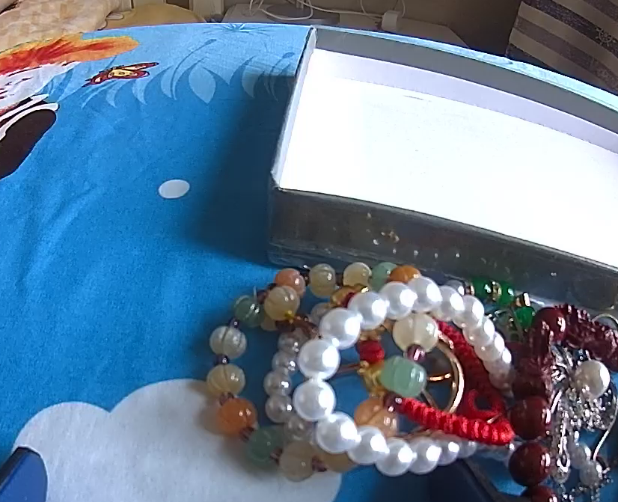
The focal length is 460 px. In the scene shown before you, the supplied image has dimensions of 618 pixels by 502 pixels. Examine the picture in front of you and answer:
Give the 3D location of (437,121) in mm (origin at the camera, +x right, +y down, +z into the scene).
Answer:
(72, -73, 243)

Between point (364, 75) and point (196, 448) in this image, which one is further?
point (364, 75)

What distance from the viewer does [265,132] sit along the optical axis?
0.218 meters

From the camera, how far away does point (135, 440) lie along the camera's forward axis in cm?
10.7

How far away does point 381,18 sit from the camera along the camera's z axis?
2.966ft

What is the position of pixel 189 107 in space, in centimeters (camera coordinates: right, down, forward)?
(-6.1, -7.8, 23.3)

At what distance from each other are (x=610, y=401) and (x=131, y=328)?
158 mm

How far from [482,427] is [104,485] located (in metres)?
0.093

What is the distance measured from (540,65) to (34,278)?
85.9cm

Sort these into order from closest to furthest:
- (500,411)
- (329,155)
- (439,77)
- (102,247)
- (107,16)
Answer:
1. (500,411)
2. (102,247)
3. (329,155)
4. (439,77)
5. (107,16)

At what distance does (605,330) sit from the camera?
128 mm

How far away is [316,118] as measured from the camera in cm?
22.7

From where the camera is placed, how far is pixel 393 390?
91mm

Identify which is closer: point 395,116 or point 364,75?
point 395,116

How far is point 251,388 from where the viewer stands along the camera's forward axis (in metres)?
0.121

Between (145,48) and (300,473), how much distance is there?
306 mm

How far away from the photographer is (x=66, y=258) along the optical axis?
5.87 inches

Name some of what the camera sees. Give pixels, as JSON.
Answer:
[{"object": "white pearl bracelet", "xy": [338, 423]}, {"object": "coloured bead string", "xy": [233, 385]}, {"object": "red cord", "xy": [458, 423]}]
